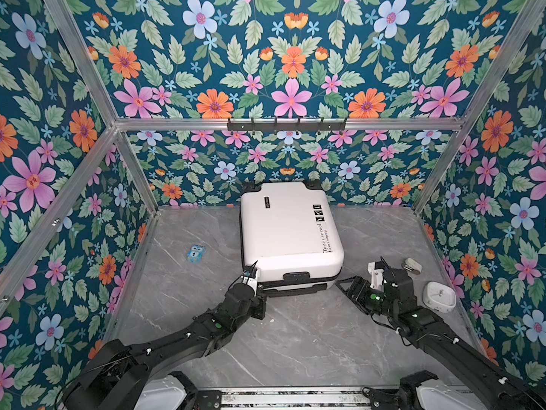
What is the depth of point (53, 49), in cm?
70.7
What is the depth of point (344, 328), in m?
0.89
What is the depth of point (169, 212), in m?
1.22
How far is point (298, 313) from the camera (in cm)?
92.2
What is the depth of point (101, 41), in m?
0.77
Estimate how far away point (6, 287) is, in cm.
55.1
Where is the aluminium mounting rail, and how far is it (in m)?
(236, 404), 0.765 m
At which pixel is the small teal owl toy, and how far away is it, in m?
(195, 253), 1.049 m
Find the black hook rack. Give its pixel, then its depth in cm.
(252, 126), 92.9 cm
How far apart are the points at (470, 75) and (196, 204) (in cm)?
108.7
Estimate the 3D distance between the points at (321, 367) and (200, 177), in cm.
82.7
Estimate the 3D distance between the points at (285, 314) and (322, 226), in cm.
31.6
